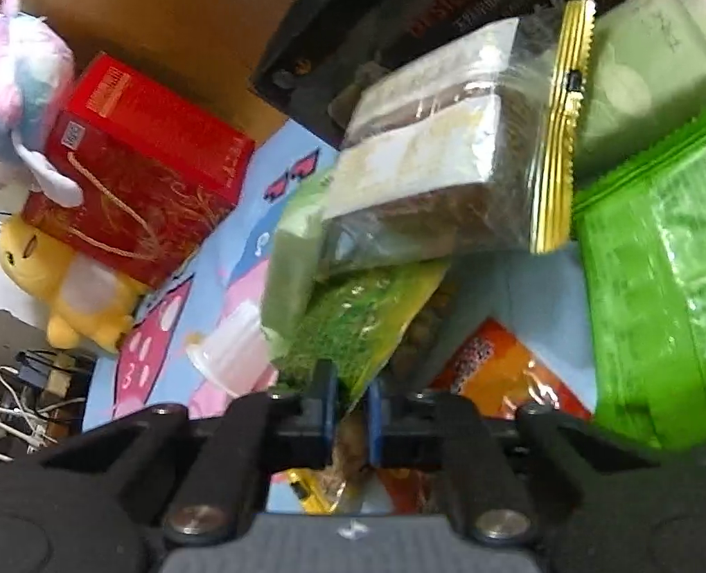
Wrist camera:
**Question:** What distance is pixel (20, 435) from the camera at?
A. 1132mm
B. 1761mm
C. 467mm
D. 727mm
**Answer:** D

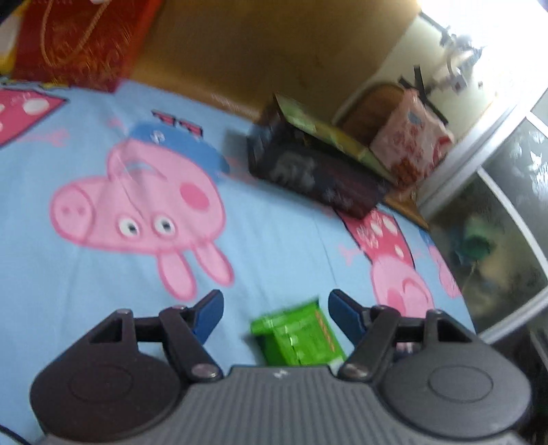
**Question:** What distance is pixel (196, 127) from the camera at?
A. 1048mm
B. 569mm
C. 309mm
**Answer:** C

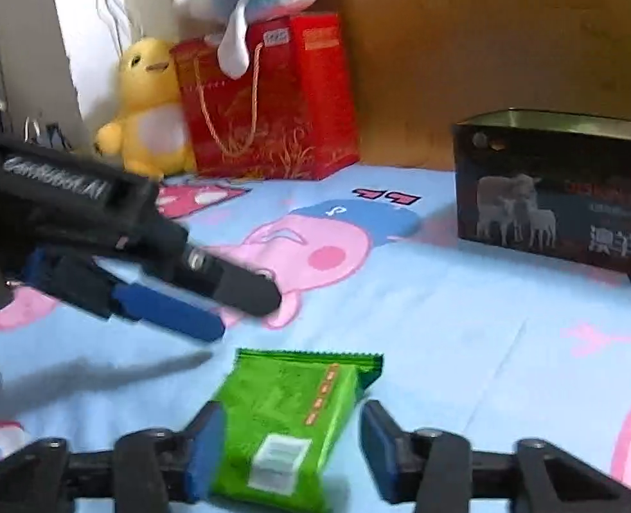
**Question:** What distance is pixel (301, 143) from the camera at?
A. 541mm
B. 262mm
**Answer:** A

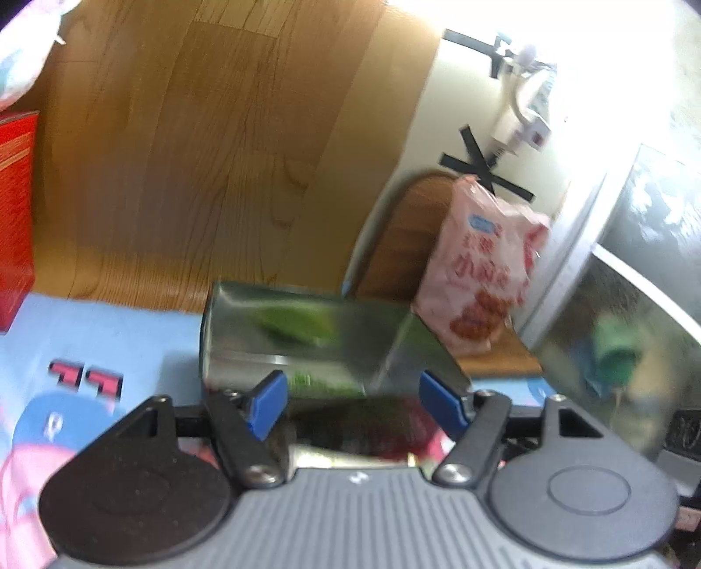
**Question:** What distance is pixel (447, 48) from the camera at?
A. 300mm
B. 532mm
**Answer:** A

